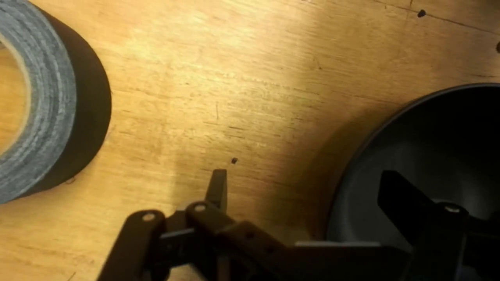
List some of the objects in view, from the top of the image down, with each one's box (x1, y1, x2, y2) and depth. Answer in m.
- black tape roll: [0, 0, 111, 203]; 0.158 m
- black bowl: [326, 84, 500, 252]; 0.212 m

